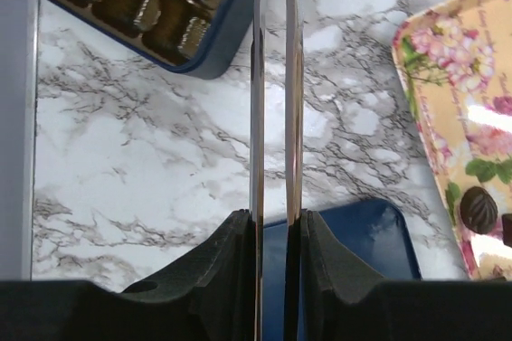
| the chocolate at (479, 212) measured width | 3.1 cm. |
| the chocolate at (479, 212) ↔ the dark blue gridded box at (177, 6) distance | 27.2 cm. |
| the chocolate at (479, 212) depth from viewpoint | 26.3 cm. |
